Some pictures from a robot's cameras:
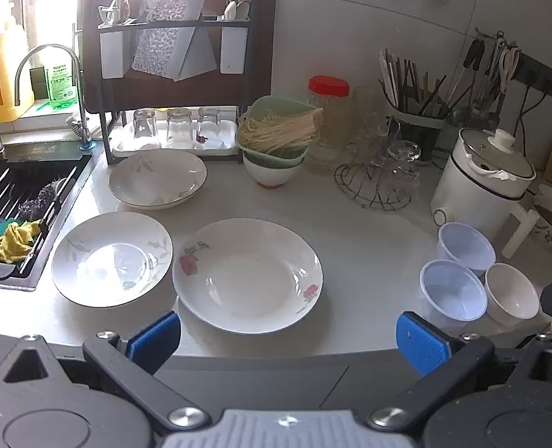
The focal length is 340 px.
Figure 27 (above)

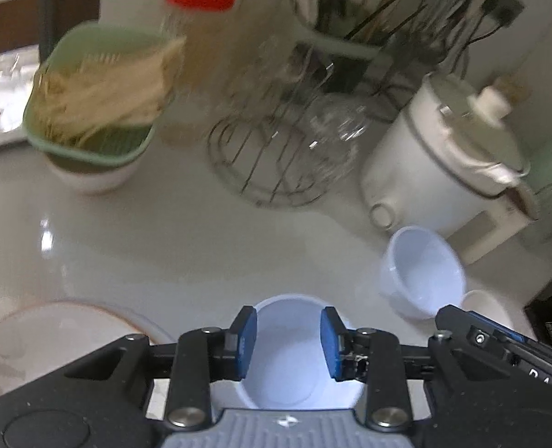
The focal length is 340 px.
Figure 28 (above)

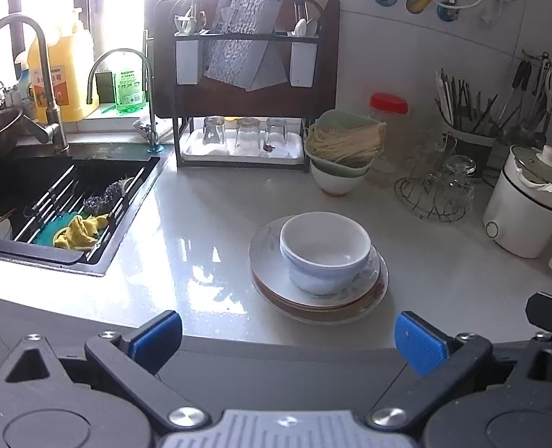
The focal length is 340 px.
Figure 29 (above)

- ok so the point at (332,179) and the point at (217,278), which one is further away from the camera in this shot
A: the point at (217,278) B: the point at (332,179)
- B
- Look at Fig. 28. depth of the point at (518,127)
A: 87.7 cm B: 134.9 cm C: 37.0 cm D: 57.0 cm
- A
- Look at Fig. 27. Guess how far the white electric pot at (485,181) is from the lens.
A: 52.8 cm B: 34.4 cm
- A
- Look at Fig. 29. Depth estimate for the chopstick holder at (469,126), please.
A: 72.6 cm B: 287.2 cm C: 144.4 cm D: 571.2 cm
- A
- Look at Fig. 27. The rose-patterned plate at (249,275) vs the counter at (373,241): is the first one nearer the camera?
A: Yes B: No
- A
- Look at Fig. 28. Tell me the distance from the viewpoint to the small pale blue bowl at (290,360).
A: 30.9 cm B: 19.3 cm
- A
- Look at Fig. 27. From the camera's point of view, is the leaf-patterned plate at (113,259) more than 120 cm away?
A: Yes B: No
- B
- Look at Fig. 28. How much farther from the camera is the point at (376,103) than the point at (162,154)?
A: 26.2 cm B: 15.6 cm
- A
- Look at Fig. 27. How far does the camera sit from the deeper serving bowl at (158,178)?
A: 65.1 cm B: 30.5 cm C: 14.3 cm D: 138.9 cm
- A
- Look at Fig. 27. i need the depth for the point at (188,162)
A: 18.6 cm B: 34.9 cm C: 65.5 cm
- C
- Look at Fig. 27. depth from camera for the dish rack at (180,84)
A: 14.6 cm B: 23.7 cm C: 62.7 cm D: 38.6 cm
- C
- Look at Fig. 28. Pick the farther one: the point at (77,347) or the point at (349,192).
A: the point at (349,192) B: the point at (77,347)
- A
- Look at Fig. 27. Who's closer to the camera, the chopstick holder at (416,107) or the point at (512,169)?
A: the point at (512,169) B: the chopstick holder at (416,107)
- A
